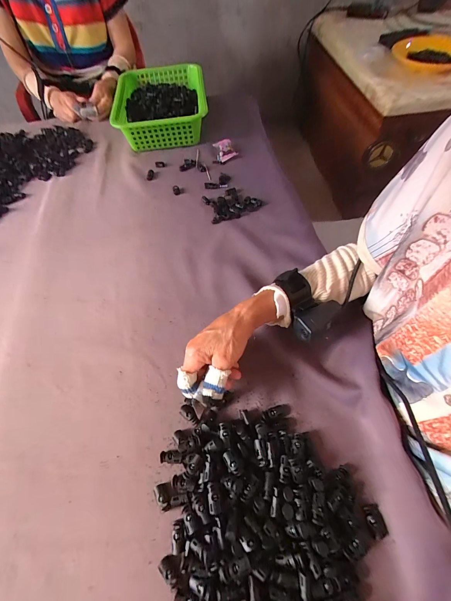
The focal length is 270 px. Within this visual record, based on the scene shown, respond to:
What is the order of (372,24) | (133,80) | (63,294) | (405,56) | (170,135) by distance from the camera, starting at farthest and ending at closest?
1. (372,24)
2. (405,56)
3. (133,80)
4. (170,135)
5. (63,294)

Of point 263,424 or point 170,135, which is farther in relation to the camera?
point 170,135

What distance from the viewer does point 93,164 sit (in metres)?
0.654

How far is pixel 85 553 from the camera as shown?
286 mm

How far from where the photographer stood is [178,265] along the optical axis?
48.7 centimetres

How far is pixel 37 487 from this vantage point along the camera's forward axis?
0.318 metres

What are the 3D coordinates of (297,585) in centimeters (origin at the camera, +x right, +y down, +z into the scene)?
(6.8, 26.7, 25.3)

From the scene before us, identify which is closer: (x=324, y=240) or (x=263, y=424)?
(x=263, y=424)

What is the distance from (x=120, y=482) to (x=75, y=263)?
377 mm

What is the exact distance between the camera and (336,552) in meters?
0.262

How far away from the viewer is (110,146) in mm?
696

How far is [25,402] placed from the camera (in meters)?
0.366

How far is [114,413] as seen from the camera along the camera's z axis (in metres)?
0.357

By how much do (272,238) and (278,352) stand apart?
8.60 inches

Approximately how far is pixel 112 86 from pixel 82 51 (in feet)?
0.679

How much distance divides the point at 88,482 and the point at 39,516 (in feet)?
0.189

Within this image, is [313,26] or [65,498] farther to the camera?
[313,26]

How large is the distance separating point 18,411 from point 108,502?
0.172 meters

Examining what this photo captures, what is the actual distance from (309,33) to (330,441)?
5.621 ft

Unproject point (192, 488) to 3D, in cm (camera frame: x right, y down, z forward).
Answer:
(-3.8, 21.3, 30.5)

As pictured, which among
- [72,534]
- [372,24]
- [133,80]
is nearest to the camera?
[72,534]

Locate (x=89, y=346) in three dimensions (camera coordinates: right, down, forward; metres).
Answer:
(-0.207, 0.069, 0.410)

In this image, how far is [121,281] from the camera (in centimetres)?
47.9
